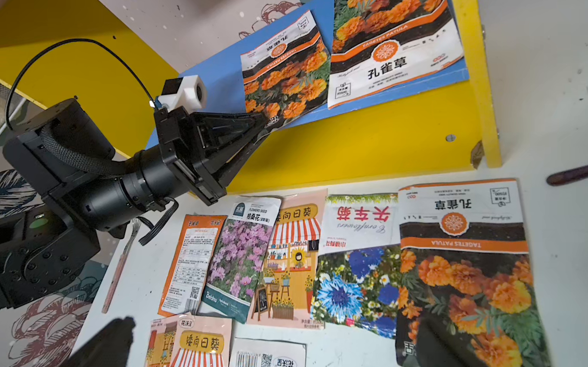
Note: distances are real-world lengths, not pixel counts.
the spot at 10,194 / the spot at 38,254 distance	53.7 cm
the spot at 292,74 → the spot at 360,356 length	29.5 cm
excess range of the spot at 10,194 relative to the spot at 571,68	26.0 cm
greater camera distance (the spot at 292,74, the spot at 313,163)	the spot at 313,163
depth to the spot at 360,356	31.4 cm
